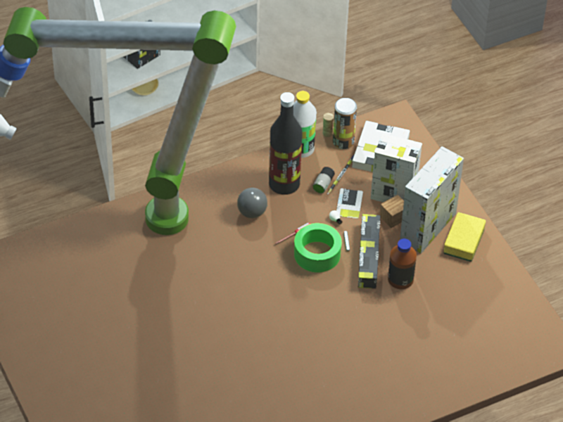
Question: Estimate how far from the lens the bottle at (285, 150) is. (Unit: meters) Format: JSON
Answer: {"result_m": 4.82}

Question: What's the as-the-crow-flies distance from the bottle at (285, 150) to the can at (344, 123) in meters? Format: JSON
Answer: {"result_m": 0.21}

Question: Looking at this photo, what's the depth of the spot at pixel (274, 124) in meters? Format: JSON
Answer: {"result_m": 4.81}

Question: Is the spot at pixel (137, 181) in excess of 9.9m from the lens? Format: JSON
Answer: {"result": false}

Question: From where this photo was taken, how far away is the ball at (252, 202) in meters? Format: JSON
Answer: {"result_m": 4.84}

